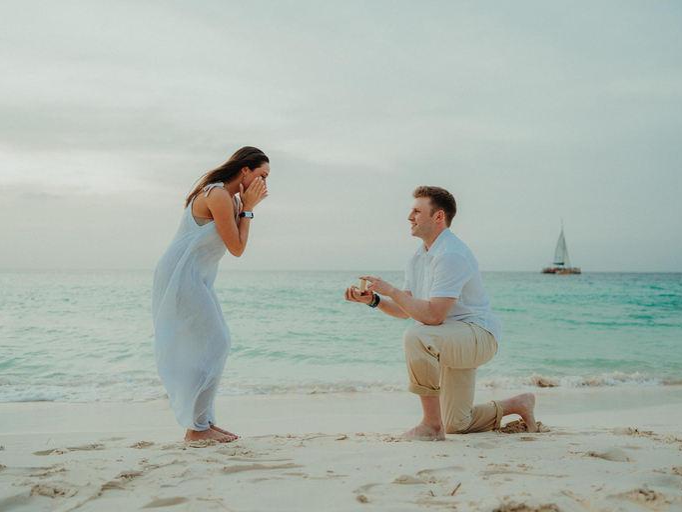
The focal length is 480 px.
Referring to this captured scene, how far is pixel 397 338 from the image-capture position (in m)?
11.7

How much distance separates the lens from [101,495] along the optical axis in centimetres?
206

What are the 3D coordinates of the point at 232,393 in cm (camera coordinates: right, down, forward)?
(-140, 177, 613)

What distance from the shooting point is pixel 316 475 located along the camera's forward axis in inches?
91.4

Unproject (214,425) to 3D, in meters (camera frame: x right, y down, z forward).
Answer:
(-0.87, 1.16, 3.27)

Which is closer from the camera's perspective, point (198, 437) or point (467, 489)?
point (467, 489)

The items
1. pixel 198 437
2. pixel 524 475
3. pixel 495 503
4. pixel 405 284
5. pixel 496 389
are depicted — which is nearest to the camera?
pixel 495 503

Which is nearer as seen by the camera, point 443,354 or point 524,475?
point 524,475

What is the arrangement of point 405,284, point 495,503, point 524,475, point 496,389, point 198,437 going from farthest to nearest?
point 496,389 > point 405,284 > point 198,437 > point 524,475 > point 495,503

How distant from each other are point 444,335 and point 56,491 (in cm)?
228

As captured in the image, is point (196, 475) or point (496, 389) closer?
point (196, 475)

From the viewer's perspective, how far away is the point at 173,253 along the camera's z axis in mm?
3200

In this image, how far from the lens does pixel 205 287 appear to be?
3.20 m

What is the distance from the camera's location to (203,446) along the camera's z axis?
2893 mm

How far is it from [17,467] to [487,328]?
2.94 metres

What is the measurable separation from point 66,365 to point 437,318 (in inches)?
265

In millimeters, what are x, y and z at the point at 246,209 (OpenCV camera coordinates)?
(-652, -319, 3279)

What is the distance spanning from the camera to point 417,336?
313 cm

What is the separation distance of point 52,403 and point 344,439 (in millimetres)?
3957

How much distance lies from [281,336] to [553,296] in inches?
849

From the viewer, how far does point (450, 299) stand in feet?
10.5

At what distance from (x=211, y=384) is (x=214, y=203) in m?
1.20

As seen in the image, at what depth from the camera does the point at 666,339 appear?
39.9 ft
